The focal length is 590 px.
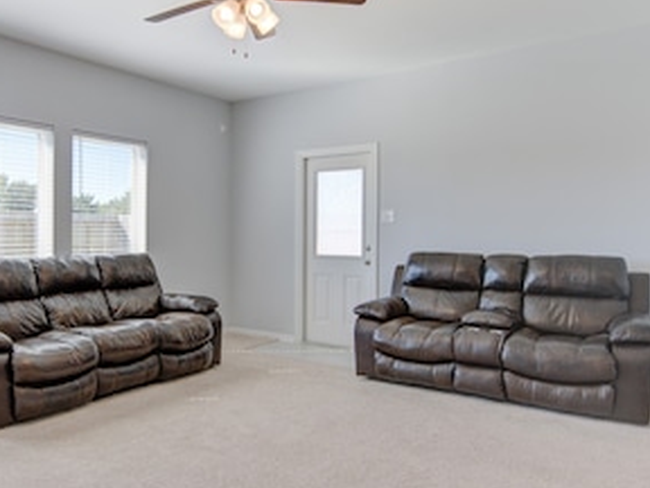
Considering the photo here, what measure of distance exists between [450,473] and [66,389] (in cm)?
235

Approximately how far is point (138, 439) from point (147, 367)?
1.09m

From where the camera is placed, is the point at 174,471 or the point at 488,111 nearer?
the point at 174,471

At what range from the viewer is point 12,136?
4.58 meters

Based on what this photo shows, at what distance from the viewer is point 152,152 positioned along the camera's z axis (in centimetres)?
593

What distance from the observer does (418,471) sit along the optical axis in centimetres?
315

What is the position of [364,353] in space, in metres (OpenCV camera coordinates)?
(0.27, 0.90, 4.99)

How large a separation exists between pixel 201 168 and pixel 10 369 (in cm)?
370

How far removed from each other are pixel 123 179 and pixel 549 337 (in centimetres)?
401

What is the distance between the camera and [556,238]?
5.37 meters

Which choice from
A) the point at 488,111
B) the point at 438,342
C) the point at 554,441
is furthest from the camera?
the point at 488,111

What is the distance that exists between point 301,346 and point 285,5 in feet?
11.7

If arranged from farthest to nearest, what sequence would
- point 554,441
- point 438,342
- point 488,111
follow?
point 488,111 → point 438,342 → point 554,441

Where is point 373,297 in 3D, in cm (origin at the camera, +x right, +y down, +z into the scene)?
(42, 53, 612)

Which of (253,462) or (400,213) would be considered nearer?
(253,462)

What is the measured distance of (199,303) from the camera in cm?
507

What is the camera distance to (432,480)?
3.04m

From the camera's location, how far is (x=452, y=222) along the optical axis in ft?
19.0

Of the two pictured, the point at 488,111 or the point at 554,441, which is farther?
the point at 488,111

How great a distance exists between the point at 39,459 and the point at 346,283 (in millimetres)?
3898

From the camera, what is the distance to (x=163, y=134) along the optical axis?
6059mm

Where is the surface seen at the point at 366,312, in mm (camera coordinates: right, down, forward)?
(292, 565, 5003)

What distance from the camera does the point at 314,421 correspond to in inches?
151
